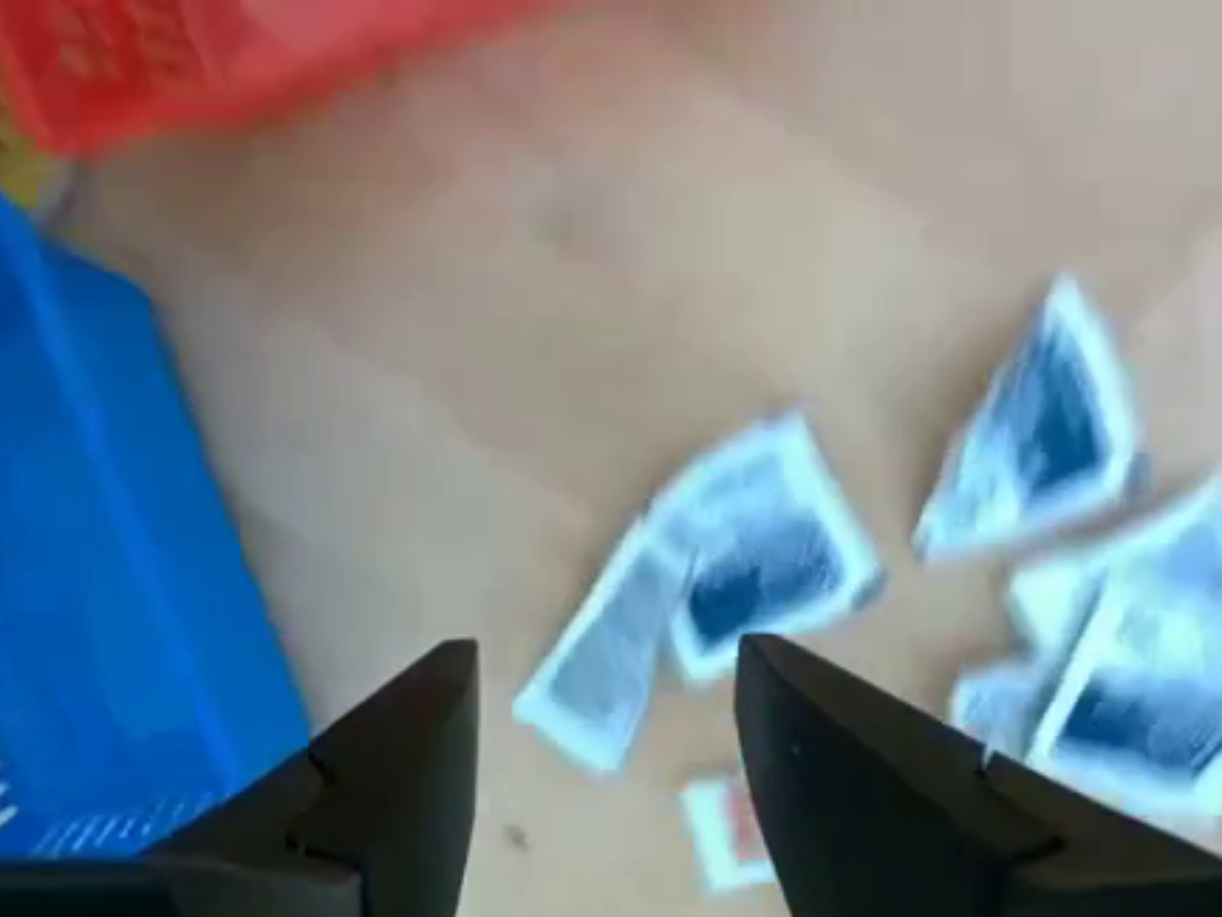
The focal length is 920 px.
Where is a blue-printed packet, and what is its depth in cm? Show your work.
Pixel: (1042, 457)
Endpoints: (981, 408), (1122, 497)
Size in pixels = sqrt((1122 - 981)^2 + (497 - 408)^2) = 167 px
Real size ≈ 3.6 cm
Depth = focal length * real size / size in pixels = 920 * 3.6 / 167 = 19.8 cm
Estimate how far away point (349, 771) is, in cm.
7.0
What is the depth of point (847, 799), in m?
0.077
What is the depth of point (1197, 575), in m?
0.194
